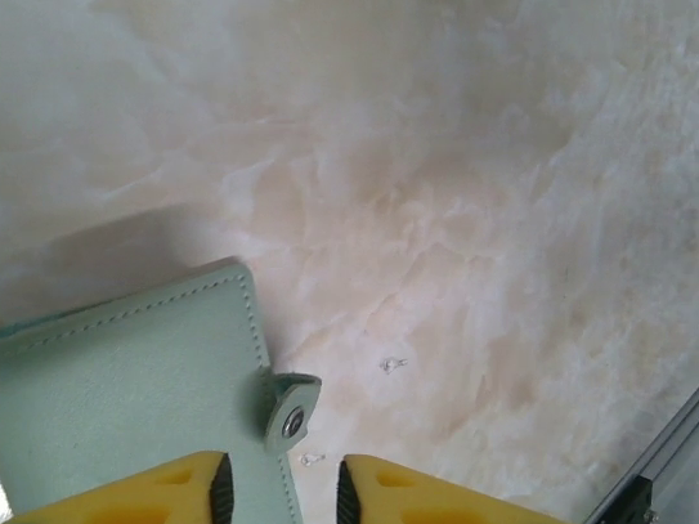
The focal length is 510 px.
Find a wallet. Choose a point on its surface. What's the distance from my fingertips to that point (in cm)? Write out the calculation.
Where the fingertips would meet: at (285, 477), depth ≈ 9.4 cm
Wallet: at (102, 392), depth ≈ 12.2 cm
Ahead = object depth − fingertip depth = 12.2 − 9.4 = 2.8 cm
Right of the fingertips ≈ -4.4 cm
Down from the fingertips ≈ -1.0 cm
Straight-line distance = √(ahead² + right² + down²) = √(2.8² + (-4.4)² + (-1.0)²) = 5.3 cm
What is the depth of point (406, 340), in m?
0.22
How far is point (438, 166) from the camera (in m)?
0.21
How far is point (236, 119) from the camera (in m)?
0.15
